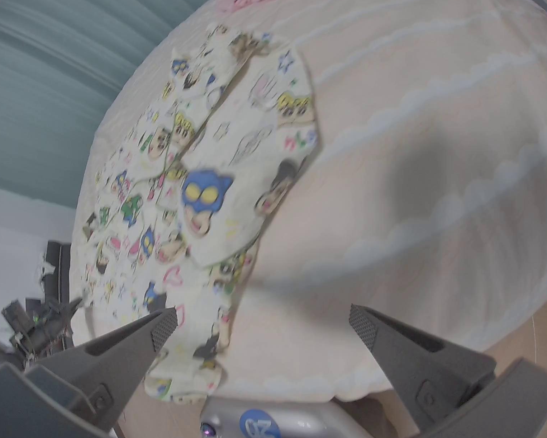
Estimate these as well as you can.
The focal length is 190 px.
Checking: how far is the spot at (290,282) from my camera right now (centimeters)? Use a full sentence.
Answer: The spot at (290,282) has a depth from the camera of 12.3 cm.
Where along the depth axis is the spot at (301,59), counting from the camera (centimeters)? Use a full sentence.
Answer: The estimated depth of the spot at (301,59) from the camera is 15.7 cm.
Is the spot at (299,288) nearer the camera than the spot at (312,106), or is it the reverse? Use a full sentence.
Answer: In the comparison between the spot at (299,288) and the spot at (312,106), the closer to the camera is the spot at (299,288).
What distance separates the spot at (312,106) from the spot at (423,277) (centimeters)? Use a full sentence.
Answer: The real-world distance between the spot at (312,106) and the spot at (423,277) is approximately 14.7 cm.
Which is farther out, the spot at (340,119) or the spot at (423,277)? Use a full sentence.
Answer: Of the spot at (340,119) and the spot at (423,277), the one farther from the camera is the spot at (340,119).
